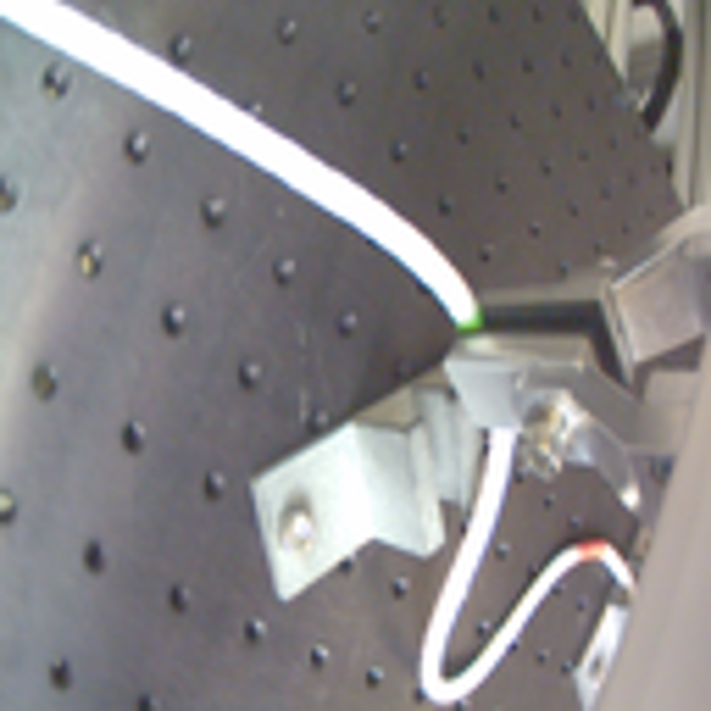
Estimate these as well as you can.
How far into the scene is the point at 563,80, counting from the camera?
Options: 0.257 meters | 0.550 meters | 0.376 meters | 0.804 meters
0.257 meters
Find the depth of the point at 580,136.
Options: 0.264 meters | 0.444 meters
0.264 meters
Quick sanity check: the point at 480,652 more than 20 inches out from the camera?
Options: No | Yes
No
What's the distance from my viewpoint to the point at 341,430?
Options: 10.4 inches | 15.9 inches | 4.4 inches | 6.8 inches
6.8 inches
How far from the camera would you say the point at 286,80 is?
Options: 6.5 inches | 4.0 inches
6.5 inches
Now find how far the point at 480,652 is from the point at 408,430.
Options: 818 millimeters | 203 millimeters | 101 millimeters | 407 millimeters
101 millimeters
